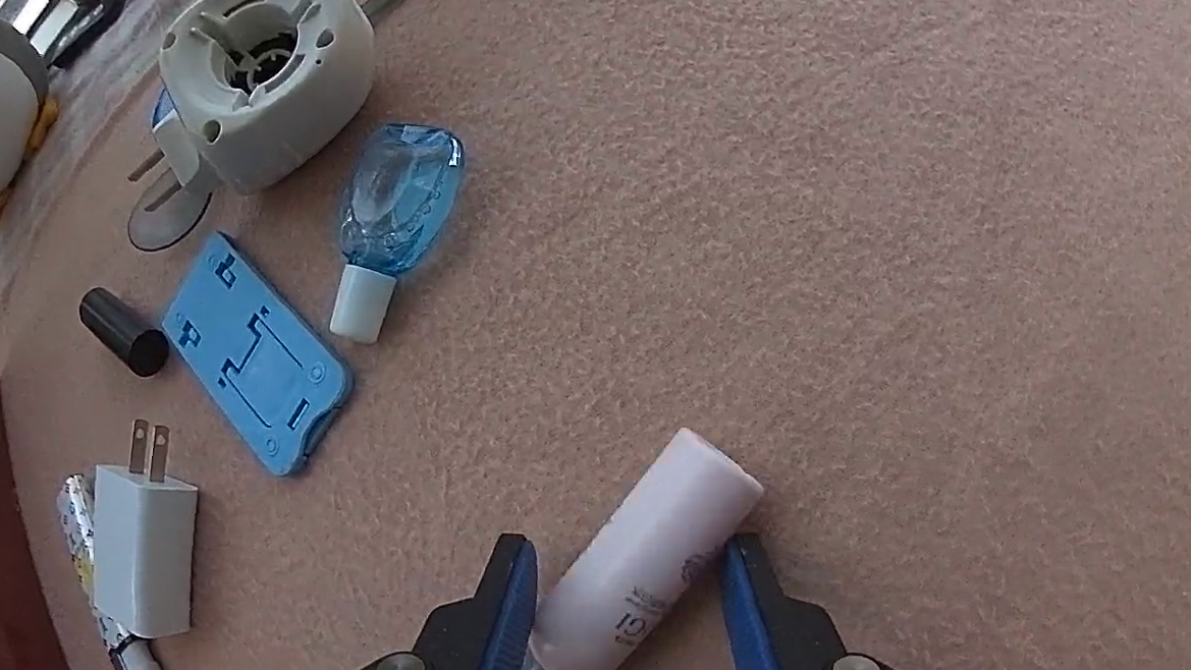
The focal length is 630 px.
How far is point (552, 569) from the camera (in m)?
0.13
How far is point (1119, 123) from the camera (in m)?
0.12
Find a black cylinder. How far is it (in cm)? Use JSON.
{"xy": [133, 341], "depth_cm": 15.4}
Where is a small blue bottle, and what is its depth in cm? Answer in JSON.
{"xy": [411, 167], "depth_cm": 13.6}
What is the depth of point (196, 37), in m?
0.12
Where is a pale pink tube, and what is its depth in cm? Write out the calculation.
Position in the image: (671, 525)
Edges: (577, 558), (658, 623)
Size in pixels = √((658 - 577)² + (623 - 558)²) = 104 px
Physical size ≈ 2.0 cm
Depth = focal length × physical size / size in pixels = 630 × 2.0 / 104 = 12.1 cm
